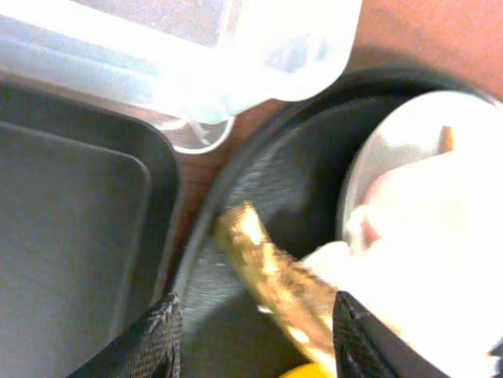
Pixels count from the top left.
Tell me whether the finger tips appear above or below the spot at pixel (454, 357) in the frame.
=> above
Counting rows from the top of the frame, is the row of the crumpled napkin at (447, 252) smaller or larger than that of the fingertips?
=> smaller
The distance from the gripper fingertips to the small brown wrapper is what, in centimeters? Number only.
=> 6.2
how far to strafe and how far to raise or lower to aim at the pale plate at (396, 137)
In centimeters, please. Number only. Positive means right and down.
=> (9.6, -0.1)
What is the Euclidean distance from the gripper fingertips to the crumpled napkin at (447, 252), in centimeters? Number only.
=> 12.6
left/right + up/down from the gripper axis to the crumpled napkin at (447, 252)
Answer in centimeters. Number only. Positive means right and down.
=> (9.8, 3.4)
